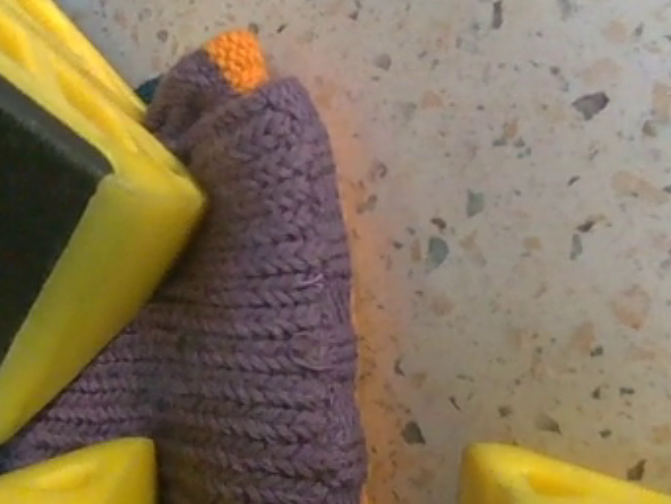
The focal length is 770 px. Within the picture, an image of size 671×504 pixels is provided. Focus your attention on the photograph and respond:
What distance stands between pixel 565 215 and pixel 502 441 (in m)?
0.03

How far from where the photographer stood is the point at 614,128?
85mm

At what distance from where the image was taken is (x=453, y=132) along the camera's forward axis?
0.305 ft

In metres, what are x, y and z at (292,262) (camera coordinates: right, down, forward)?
(-0.005, 0.001, 0.088)

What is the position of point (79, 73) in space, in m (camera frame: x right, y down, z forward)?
(-0.028, -0.020, 0.082)

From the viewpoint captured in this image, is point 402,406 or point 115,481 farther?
point 402,406

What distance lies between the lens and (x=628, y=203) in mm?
85

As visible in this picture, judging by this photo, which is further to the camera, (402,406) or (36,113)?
(402,406)

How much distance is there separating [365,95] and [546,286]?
32mm

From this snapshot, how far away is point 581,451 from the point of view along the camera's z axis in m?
0.09

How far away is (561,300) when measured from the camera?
0.293ft

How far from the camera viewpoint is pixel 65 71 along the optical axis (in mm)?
77

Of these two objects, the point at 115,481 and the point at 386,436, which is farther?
the point at 386,436

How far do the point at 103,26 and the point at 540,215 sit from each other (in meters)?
0.07

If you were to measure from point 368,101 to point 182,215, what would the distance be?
3.0 cm

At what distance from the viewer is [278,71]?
10.3 cm

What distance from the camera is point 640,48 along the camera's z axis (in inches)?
3.27
